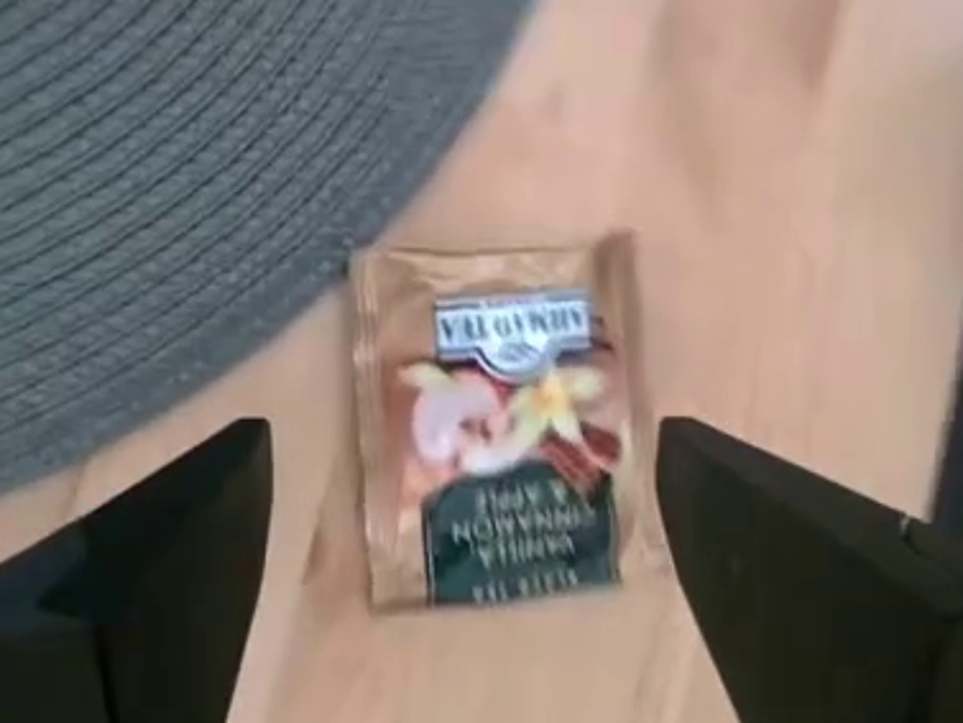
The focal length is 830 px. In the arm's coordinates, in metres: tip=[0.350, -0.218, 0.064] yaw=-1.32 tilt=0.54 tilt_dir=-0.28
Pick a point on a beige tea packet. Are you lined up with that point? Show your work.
Beige tea packet: pixel (496, 450)
Where the gripper would land: (359, 442)
Error right in the picture: about 0.029 m
Error up in the picture: about -0.001 m
Picture right, in the arm's axes = (cos(yaw), sin(yaw)) = (cos(-1.32), sin(-1.32)) = (0.248, -0.969)
Picture up, in the arm's axes = (-sin(yaw), cos(yaw)) = (0.969, 0.248)
Move = error right * picture right + error up * picture up = 0.029 * (0.248, -0.969) + (-0.001) * (0.969, 0.248) = (0.006, -0.028) m
Target = tip + move = (0.350, -0.218) + (0.006, -0.028) = (0.356, -0.246) m
Distance to move = sqrt(0.006^2 + (-0.028)^2) = 0.029 m
Lined up (within 0.02 m)? 0.029 >= 0.02, so no
